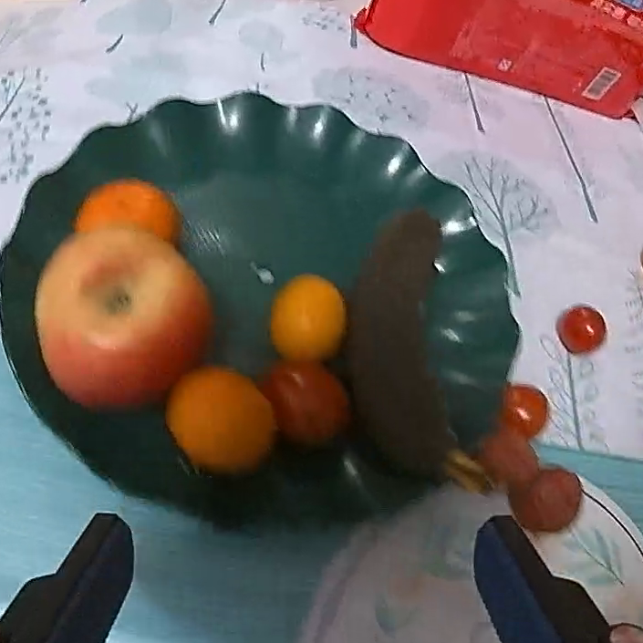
### If the orange at (221, 417) were pushed directly toward the centre of the photo, which way would it move in the image, right or left? Return JSON.
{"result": "right"}

### Is the apple at (125, 315) closer to the image's right edge than to its left edge? Return JSON.
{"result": "no"}

